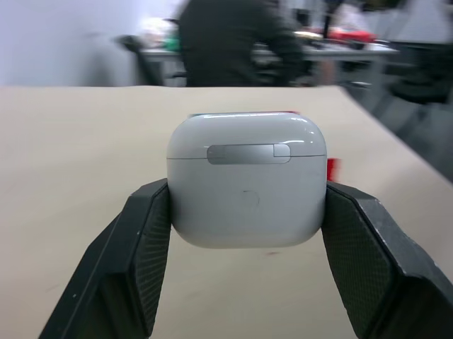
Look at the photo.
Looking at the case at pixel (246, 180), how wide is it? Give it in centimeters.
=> about 5.1 cm
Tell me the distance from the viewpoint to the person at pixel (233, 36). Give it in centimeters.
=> about 100.1 cm
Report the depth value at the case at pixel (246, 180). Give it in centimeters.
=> about 8.7 cm
